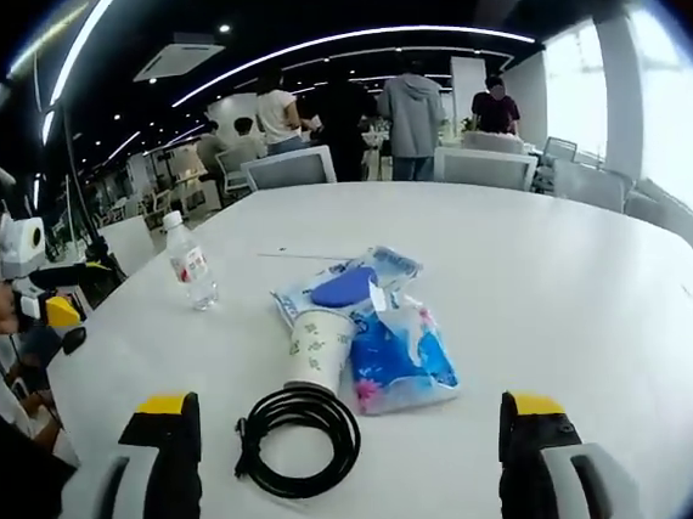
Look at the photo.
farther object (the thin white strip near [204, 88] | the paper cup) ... the thin white strip
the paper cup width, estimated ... 0.2 ft
